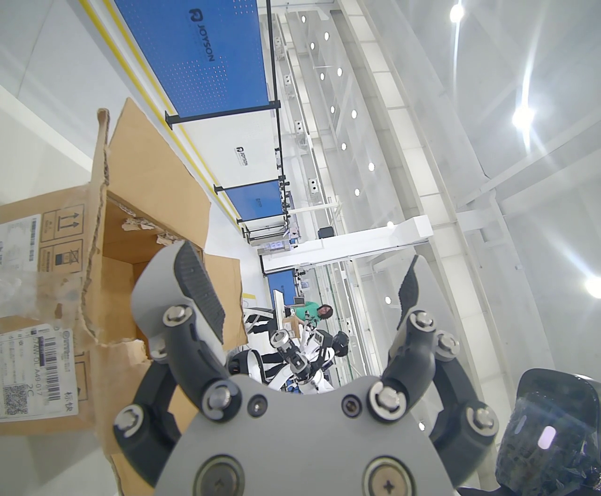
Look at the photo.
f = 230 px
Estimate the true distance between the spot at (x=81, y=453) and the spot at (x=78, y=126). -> 152.4 cm.
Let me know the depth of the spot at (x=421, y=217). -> 483.8 cm.
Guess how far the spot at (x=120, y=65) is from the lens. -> 152.6 cm.
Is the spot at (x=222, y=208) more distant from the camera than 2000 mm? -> Yes.
